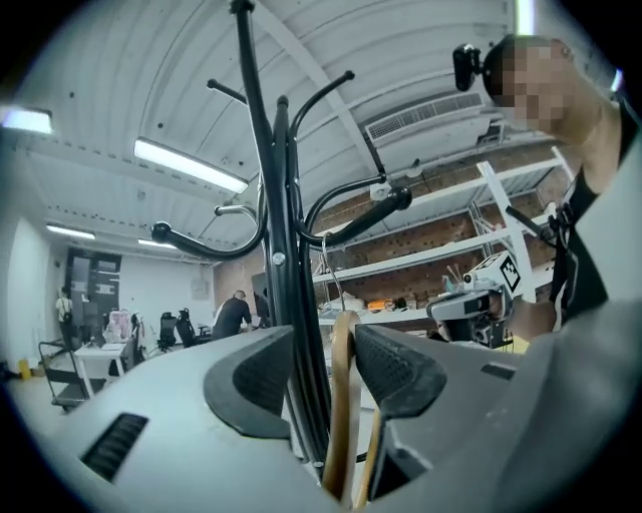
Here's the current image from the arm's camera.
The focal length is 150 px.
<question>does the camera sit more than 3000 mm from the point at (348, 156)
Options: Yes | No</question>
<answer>No</answer>
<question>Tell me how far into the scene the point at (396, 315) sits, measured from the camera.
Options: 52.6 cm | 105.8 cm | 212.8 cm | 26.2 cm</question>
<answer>105.8 cm</answer>
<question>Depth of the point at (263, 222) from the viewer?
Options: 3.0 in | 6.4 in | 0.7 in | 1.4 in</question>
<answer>6.4 in</answer>
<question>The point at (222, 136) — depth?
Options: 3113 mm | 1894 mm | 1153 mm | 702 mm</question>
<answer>1153 mm</answer>
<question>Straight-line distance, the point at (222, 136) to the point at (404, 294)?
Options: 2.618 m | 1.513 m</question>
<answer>2.618 m</answer>
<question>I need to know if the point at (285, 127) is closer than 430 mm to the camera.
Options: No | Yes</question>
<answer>Yes</answer>
